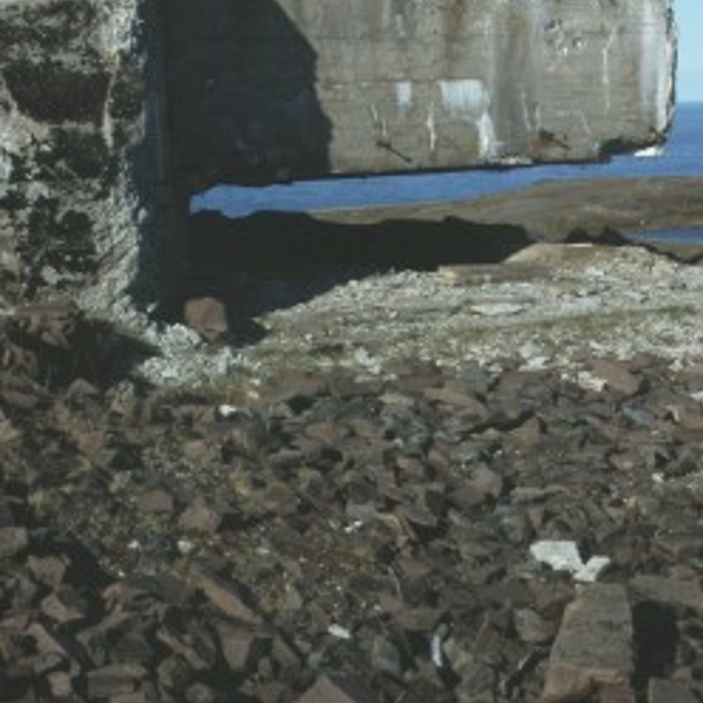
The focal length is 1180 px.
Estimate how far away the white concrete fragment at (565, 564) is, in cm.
425.4
